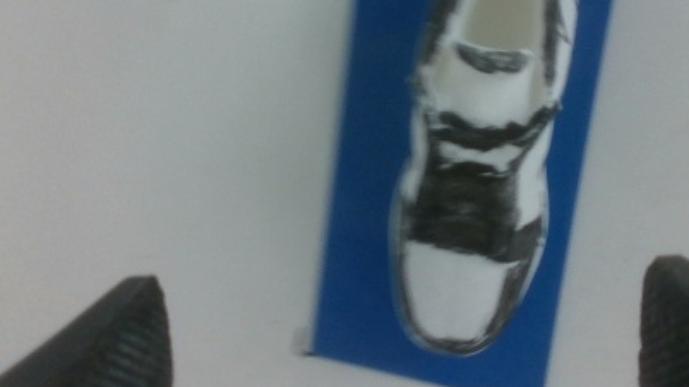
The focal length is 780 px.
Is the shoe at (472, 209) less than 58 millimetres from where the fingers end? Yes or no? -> no
